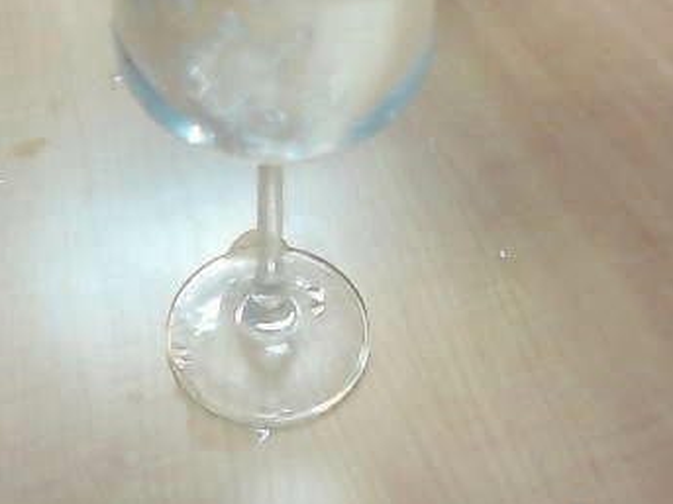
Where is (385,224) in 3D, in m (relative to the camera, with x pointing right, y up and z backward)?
(0.020, 0.011, -0.358)

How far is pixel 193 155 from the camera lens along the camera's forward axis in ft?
1.22

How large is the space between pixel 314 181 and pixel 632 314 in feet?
0.43

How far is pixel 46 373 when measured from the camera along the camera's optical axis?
310 millimetres

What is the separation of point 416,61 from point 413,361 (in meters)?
0.15

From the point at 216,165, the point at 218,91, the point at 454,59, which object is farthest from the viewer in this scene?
the point at 454,59

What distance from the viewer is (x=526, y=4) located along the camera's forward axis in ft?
1.46

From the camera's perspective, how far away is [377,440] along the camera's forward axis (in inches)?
12.00

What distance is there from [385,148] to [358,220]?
4.2cm

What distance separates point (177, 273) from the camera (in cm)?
33.8

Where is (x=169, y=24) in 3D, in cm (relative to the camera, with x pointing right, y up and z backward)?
(-3.3, 4.5, -17.3)

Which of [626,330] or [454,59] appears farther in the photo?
[454,59]

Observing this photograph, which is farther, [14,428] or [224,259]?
[224,259]

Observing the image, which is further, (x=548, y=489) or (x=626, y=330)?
(x=626, y=330)

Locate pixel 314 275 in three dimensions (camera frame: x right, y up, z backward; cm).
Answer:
(-0.8, -0.9, -33.8)

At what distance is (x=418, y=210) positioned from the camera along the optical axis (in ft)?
1.19

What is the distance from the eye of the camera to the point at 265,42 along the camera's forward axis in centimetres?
17.0

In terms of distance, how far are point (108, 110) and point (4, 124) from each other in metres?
0.04

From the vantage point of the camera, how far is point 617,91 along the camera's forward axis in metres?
0.41

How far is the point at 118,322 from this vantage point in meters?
0.32

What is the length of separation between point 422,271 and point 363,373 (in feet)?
0.16

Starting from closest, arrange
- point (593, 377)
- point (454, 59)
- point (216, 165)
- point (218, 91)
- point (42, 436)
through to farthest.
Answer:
point (218, 91) < point (42, 436) < point (593, 377) < point (216, 165) < point (454, 59)
